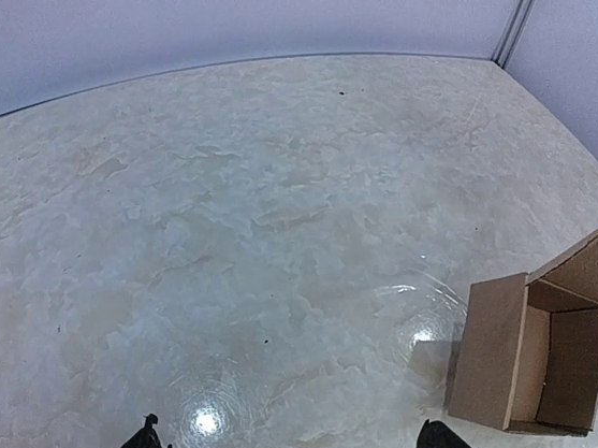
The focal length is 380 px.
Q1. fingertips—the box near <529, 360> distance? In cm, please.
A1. 27.3cm

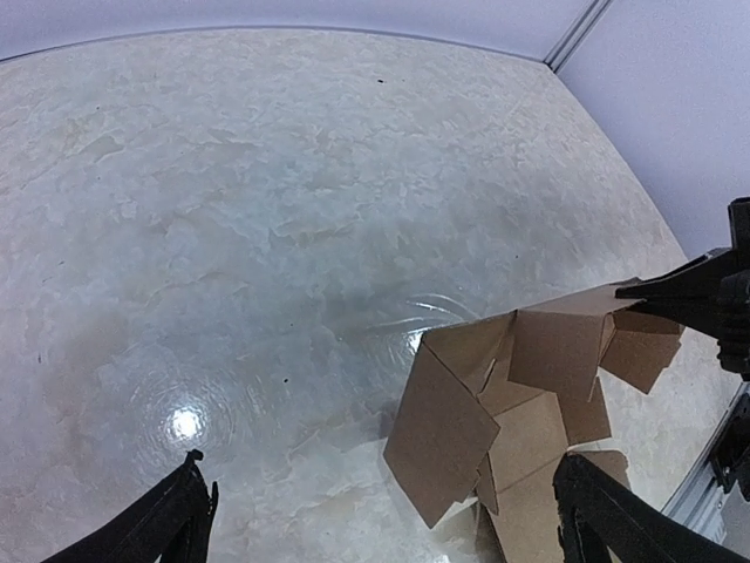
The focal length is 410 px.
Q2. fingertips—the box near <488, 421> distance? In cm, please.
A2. 9.0cm

